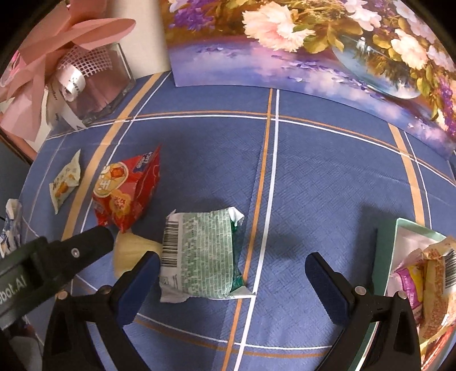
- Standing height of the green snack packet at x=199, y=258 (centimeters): 2.7
